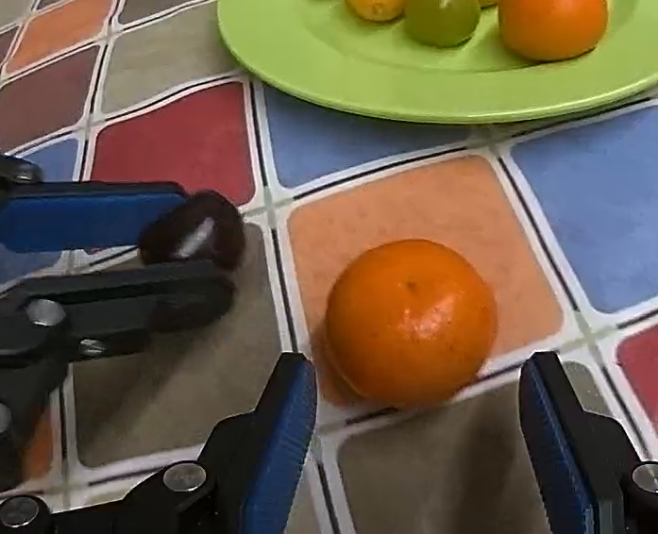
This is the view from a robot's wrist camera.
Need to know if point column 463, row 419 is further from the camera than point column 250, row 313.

no

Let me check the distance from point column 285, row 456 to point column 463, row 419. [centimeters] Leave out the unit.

6.0

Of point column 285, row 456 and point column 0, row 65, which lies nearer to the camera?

point column 285, row 456

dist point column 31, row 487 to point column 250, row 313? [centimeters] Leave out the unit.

8.8

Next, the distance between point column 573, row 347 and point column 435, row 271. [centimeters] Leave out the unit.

4.8

